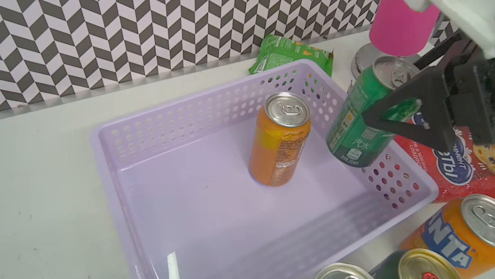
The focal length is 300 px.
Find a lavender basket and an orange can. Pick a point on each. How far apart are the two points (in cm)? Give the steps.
Lavender basket: pixel (224, 240), depth ≈ 38.0 cm
Orange can: pixel (284, 116), depth ≈ 35.6 cm
Difference in the image plane ≈ 15.9 cm
Depth difference = 38.0 − 35.6 = 2.4 cm
Straight-line distance = √(difference in the image plane² + depth difference²) = √(15.9² + 2.4²) = 16.1 cm
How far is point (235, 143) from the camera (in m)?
0.475
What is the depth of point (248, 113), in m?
0.495
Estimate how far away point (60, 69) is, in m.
0.486
